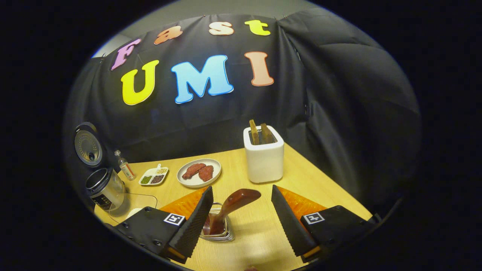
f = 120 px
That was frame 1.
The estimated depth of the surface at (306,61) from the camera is 23.6 in.
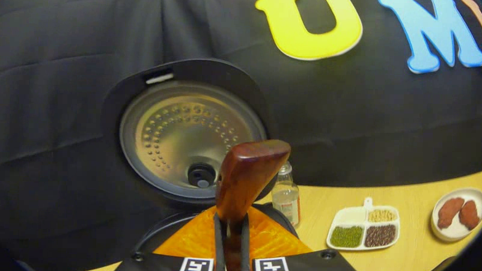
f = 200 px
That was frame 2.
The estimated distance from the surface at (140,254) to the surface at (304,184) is 26.9 in.
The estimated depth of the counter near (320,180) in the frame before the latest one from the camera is 12.7 in.
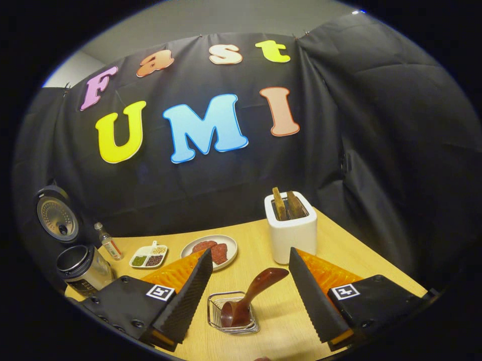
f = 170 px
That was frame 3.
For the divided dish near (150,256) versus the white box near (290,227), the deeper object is the divided dish.
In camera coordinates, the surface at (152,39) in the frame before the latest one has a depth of 29.0 in.
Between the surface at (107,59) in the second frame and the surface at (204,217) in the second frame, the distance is 36.9 in.
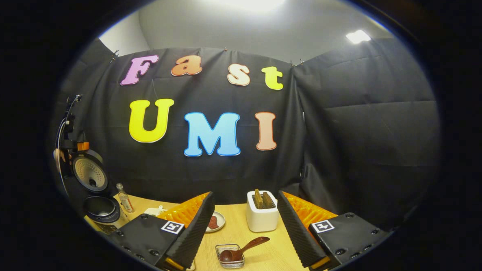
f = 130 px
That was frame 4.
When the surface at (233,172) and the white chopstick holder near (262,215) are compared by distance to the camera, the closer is the white chopstick holder near (262,215).
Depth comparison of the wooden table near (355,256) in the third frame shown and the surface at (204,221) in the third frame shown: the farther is the surface at (204,221) in the third frame shown.
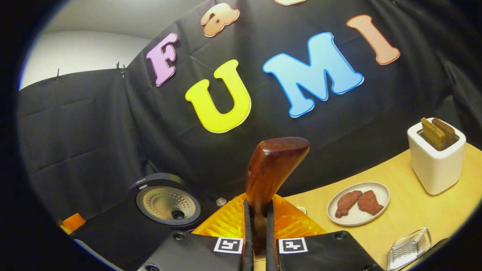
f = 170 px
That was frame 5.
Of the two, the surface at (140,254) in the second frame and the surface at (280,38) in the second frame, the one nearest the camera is the surface at (140,254) in the second frame.
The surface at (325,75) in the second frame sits 21.0 in from the camera.
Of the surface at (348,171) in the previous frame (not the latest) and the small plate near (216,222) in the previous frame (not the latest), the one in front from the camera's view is the small plate near (216,222) in the previous frame (not the latest).
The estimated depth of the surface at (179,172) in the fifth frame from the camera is 38.4 in.
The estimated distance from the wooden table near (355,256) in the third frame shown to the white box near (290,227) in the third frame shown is 8.9 in.
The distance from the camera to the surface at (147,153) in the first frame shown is 26.5 in.
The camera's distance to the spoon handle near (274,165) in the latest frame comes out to 3.4 in.
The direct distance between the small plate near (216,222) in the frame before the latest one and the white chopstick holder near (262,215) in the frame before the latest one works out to 9.5 in.
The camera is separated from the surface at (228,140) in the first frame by 29.5 in.
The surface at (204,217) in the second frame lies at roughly 4.6 in from the camera.
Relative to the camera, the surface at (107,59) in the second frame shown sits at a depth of 26.6 in.
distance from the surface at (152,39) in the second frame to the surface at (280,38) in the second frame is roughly 23.9 in
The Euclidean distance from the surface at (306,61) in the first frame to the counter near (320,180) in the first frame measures 33.7 in.
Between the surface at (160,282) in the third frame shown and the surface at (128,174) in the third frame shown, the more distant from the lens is the surface at (128,174) in the third frame shown.
